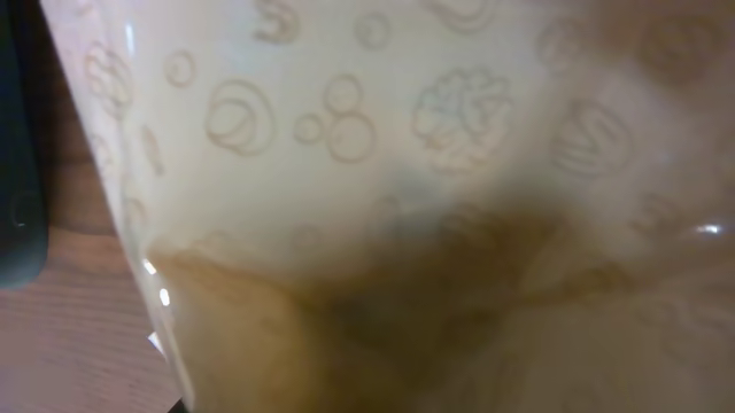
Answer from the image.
Is the distance from the camera to the spot at pixel (57, 381) smaller than the distance from the camera to the spot at pixel (118, 267)?
no
Give me the depth of the spot at pixel (33, 301). Roughly is fine. Use a full sentence.
In this image, the depth of the spot at pixel (33, 301) is roughly 181 mm.
So how far away from us is the spot at pixel (23, 227) in this picture? Roughly is fine. Use a full sentence.
The z-distance from the camera to the spot at pixel (23, 227) is 157 mm.
What distance separates the spot at pixel (36, 191) from the camera? Roughly is fine. Use a full sentence.
From the lens, the spot at pixel (36, 191) is about 159 mm away.
Judge whether the spot at pixel (109, 349) lies more than 100 mm away from the camera.
yes
Report the depth value at the spot at pixel (31, 288). Roughly is fine. Use a full sentence.
The spot at pixel (31, 288) lies at roughly 180 mm from the camera.
